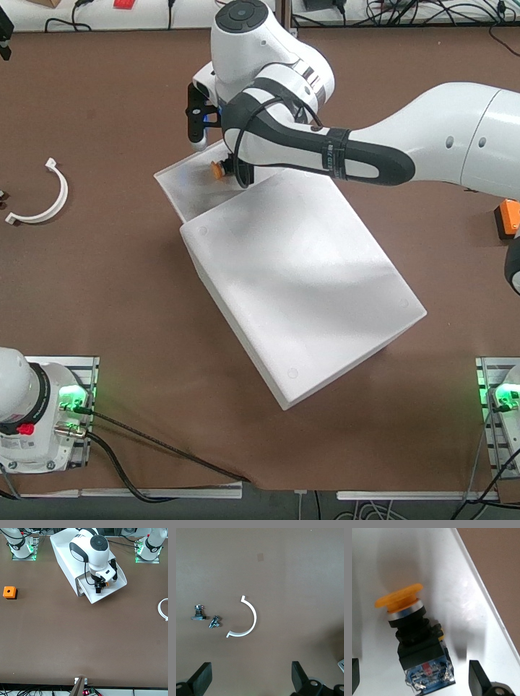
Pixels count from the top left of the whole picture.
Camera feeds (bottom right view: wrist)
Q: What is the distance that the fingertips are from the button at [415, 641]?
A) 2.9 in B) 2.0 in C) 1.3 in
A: C)
